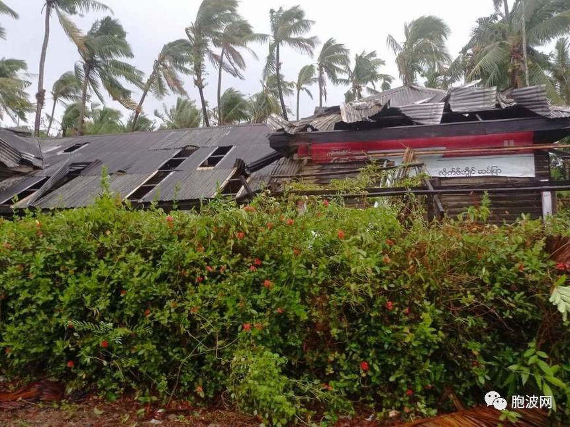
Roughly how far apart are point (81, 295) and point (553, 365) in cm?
351

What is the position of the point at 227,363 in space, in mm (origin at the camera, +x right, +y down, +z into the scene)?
(-443, 1159, 2991)

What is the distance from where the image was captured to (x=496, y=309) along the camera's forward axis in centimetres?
279

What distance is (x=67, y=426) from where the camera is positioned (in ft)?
9.37

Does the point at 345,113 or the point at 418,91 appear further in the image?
the point at 418,91

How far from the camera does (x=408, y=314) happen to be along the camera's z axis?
2.82m

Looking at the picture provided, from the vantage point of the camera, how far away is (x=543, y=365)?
254 centimetres

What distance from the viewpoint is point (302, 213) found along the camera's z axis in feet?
12.2

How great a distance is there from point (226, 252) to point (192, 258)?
0.89 ft

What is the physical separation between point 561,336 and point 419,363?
0.98 m

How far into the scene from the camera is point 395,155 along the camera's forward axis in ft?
22.8

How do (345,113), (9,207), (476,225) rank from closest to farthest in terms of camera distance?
(476,225), (345,113), (9,207)

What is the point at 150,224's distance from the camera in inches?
131

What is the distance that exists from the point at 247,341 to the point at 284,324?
1.02 ft

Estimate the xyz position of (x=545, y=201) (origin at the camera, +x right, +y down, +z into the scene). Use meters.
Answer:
(4.83, -0.22, 7.20)

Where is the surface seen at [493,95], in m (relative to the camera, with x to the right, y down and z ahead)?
(3.92, -2.22, 7.30)

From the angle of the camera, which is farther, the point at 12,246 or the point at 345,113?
the point at 345,113

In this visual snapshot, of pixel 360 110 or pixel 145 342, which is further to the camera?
pixel 360 110

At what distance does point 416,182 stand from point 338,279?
2435 millimetres

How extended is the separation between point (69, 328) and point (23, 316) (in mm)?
467

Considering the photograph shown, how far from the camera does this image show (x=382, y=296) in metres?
2.83

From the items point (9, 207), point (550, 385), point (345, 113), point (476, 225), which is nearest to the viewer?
point (550, 385)

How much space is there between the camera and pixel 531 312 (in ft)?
9.04
